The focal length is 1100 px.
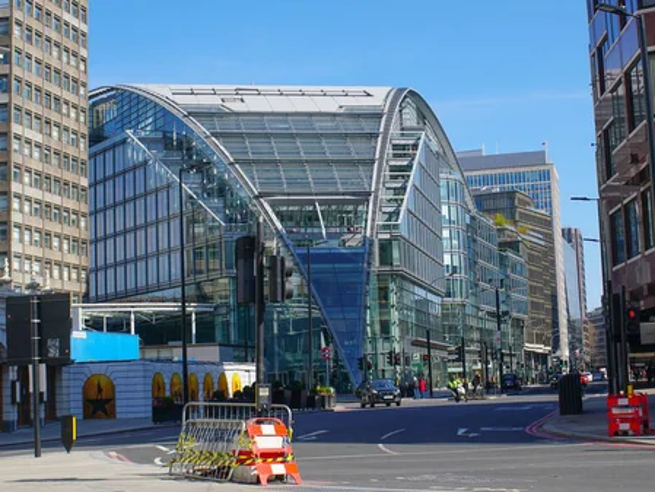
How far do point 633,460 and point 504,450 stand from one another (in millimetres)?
4761

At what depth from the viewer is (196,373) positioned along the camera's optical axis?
66.8m

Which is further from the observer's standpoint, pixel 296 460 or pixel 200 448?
pixel 296 460

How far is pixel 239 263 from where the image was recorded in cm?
1878

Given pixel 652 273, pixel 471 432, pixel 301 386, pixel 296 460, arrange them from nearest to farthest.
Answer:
pixel 296 460, pixel 471 432, pixel 652 273, pixel 301 386

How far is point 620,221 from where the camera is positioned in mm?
46691

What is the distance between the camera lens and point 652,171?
2466 centimetres

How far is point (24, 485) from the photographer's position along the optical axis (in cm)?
1749

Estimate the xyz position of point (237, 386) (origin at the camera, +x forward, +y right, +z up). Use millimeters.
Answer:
(73563, -6027, -9333)

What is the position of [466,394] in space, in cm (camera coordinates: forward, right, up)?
(6530, 822, -882)

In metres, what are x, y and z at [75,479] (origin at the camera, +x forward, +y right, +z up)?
(18.32, -4.18, -3.87)

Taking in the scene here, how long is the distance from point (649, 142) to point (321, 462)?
1022 cm

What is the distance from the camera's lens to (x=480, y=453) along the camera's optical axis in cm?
2334

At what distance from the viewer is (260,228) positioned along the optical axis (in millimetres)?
19356

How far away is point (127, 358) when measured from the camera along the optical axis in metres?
67.0

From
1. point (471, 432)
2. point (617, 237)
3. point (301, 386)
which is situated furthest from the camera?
point (301, 386)

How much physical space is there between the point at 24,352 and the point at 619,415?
13.8 meters

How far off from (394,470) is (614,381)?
74.0 feet

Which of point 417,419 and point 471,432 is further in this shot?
point 417,419

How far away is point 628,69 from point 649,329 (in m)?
11.6

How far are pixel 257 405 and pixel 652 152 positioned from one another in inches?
443

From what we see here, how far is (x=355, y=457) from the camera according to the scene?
23386 mm

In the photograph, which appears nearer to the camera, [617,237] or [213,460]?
[213,460]
